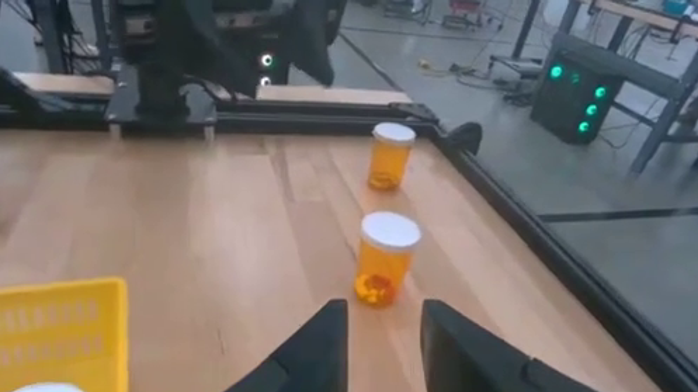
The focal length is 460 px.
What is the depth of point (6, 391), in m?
0.262
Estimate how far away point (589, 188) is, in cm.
271.0
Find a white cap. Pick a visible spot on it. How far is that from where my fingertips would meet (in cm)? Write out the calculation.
Where the fingertips would meet: pixel (387, 328), depth ≈ 10.9 cm
White cap: pixel (391, 232), depth ≈ 34.2 cm
Forward = object depth - fingertip depth = 34.2 - 10.9 = 23.3 cm
Right of the fingertips ≈ 2.5 cm
Down from the fingertips ≈ -3.2 cm
Straight-line distance = √(forward² + right² + down²) = √(23.3² + 2.5² + (-3.2)²) = 23.7 cm
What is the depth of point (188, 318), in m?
0.327
